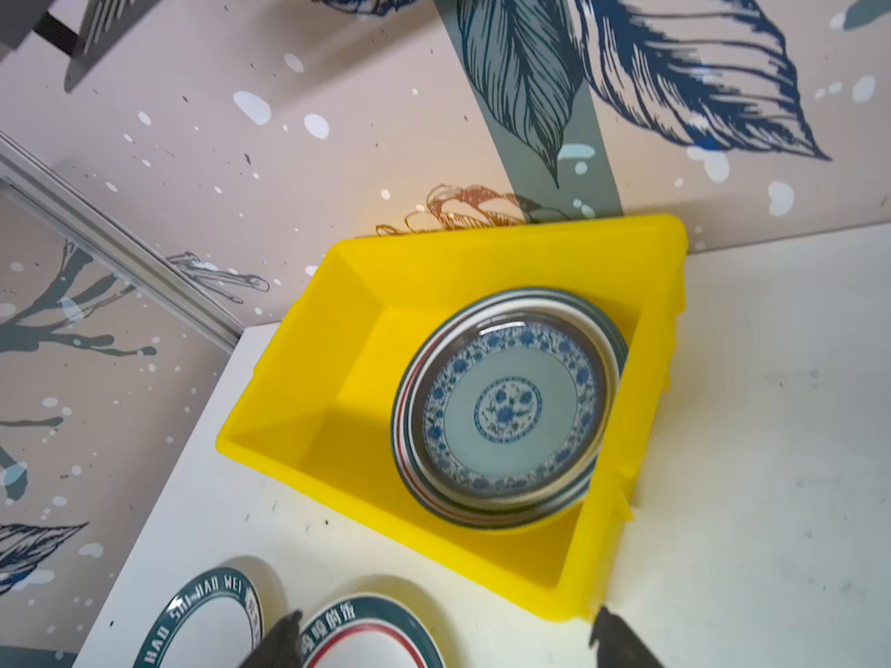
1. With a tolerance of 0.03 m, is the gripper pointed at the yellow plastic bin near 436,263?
Yes
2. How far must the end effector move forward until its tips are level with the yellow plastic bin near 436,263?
0.375 m
